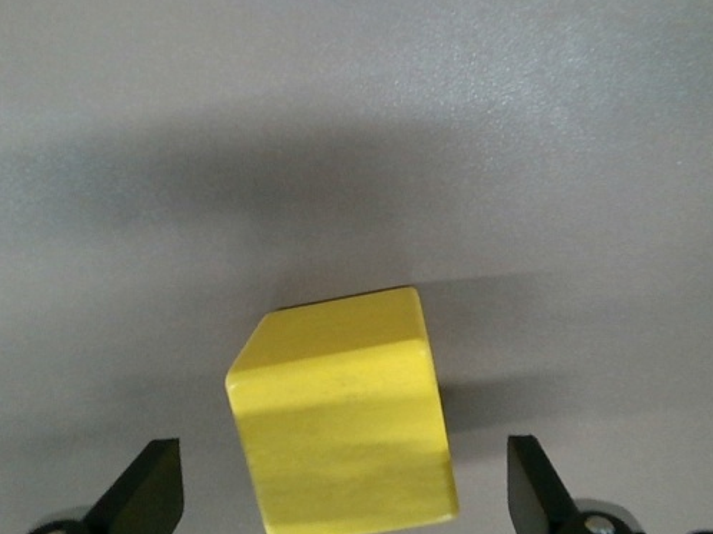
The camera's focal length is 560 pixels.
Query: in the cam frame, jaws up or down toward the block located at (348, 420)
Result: Up.
